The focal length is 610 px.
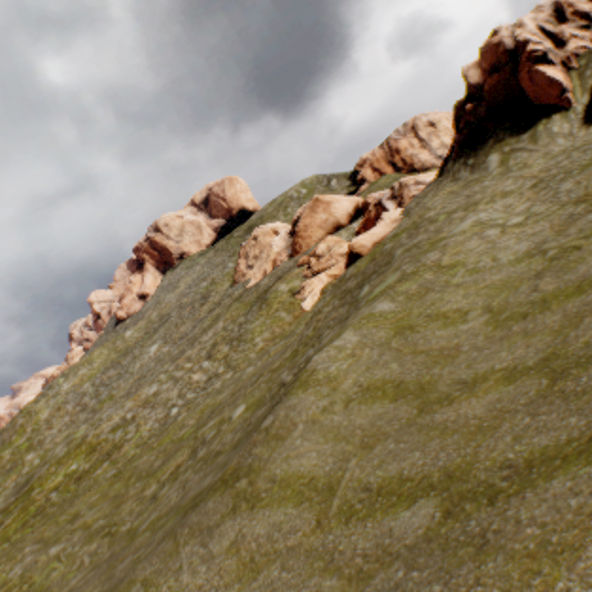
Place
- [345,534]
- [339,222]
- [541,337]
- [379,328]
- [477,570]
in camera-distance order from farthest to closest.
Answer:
[339,222] → [379,328] → [541,337] → [345,534] → [477,570]

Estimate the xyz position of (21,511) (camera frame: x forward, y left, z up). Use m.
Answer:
(43.77, 20.00, -15.40)

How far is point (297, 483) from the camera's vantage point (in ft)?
40.6

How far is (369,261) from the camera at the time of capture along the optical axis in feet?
95.3

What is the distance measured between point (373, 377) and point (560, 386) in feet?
19.1

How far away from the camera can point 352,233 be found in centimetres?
6260

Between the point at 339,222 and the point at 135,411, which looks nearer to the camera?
the point at 135,411

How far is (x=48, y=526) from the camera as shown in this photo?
96.9ft

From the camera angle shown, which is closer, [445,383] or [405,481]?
[405,481]

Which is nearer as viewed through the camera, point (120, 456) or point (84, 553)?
point (84, 553)

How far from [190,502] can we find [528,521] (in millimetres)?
11820

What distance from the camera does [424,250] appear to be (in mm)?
22886

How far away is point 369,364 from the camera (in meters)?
15.8

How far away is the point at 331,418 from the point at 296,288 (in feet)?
131

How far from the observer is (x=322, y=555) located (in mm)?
9459

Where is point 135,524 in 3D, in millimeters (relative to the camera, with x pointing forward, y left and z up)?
(22181, 5870, -8043)

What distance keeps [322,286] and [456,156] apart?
71.3 ft

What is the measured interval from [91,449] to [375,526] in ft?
143

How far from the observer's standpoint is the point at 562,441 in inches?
311

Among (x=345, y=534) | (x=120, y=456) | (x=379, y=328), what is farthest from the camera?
(x=120, y=456)

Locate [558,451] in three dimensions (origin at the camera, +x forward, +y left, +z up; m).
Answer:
(7.70, -2.96, -1.73)

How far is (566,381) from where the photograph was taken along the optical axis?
9.66m

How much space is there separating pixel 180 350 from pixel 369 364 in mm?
50565
